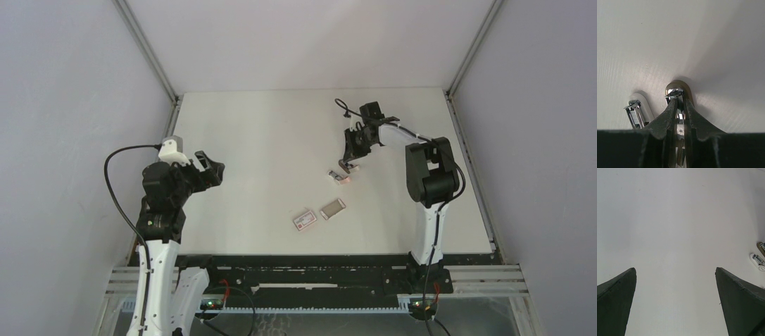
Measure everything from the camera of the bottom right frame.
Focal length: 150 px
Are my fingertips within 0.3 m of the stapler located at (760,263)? no
